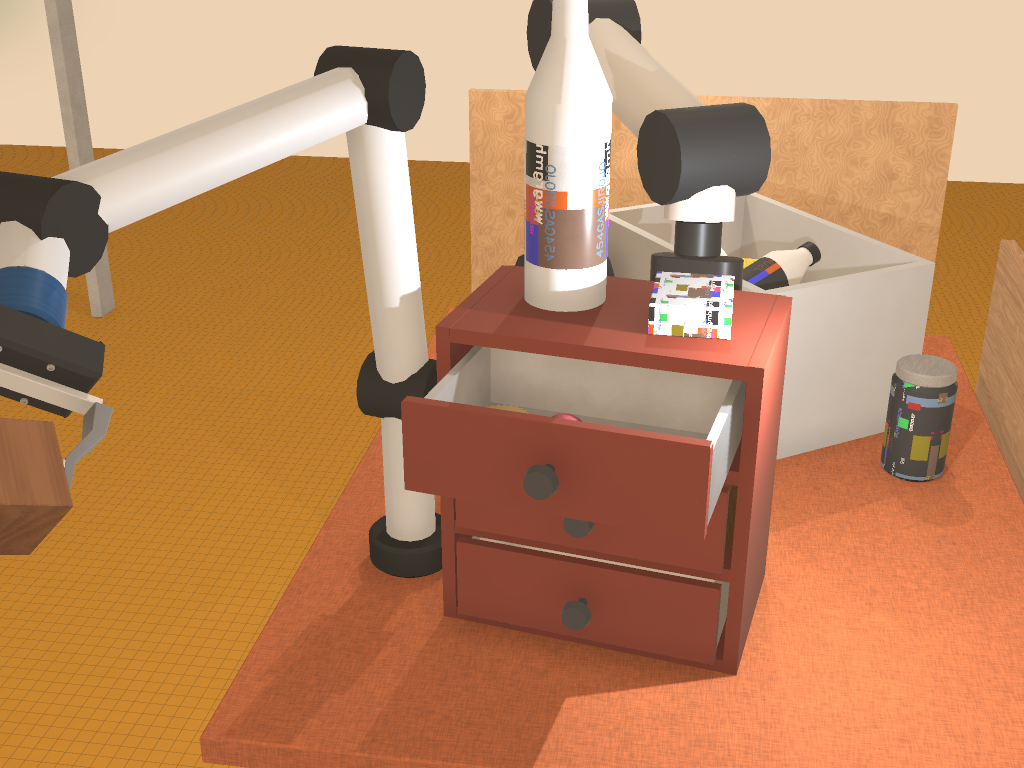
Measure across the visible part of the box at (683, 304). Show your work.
True span ≈ 7.0 cm
Edges: (649, 303), (732, 307)
Apparent span = √((732 − 649)² + (307 − 303)²) = 83 px
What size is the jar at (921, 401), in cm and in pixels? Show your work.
True span ≈ 14.9 cm
Edges: (908, 480), (929, 355)
Apparent span = √((929 − 908)² + (480 − 355)²) = 127 px
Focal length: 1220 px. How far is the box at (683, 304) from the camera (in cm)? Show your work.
Distance from the camera = focal length × true span ÷ apparent span = 1220 × 7.0 ÷ 83 = 102.9 cm
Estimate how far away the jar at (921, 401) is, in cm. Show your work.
Distance from the camera = focal length × true span ÷ apparent span = 1220 × 14.9 ÷ 127 = 143.1 cm
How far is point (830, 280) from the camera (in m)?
1.432
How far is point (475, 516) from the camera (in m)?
1.121
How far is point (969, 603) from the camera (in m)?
1.213
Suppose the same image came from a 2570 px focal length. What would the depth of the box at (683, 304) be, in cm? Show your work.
Distance from the camera = focal length × true span ÷ apparent span = 2570 × 7.0 ÷ 83 = 216.7 cm
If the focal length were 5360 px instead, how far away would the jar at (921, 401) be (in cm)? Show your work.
Distance from the camera = focal length × true span ÷ apparent span = 5360 × 14.9 ÷ 127 = 628.9 cm
